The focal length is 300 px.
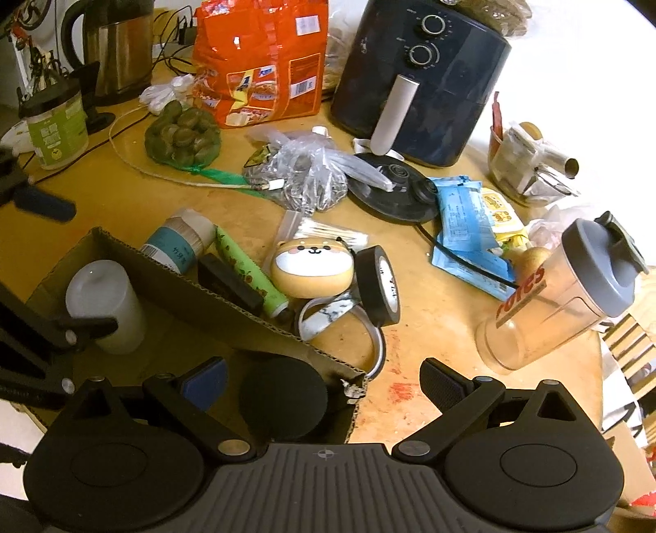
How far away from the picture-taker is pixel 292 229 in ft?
1.042

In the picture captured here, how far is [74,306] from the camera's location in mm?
163

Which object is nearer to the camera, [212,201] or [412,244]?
[212,201]

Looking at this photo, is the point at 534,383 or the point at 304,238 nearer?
the point at 304,238

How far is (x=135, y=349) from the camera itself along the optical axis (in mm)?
215

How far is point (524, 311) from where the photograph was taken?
243 millimetres

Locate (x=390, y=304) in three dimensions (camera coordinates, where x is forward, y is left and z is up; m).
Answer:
(0.260, -0.057, -0.016)

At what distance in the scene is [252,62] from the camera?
13.23 inches

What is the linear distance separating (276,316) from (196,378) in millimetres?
165

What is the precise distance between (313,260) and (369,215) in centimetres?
17.1

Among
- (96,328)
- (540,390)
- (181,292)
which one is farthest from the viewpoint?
(181,292)

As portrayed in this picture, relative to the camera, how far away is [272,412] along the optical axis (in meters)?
0.179

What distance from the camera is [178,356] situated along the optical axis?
0.736ft

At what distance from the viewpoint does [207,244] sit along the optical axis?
267mm

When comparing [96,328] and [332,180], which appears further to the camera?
[332,180]

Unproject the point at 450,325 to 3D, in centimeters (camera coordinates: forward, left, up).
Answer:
(31.6, -13.9, -4.3)

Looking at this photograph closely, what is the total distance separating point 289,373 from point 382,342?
0.106m

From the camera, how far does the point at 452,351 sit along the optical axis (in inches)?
11.74

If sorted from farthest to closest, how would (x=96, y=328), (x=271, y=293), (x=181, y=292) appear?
(x=271, y=293), (x=181, y=292), (x=96, y=328)

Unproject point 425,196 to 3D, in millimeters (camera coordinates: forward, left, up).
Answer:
(390, -138, 122)

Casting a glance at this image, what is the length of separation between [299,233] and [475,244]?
22.6 cm

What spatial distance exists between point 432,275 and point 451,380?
26.7 cm

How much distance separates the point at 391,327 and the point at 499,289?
0.172m
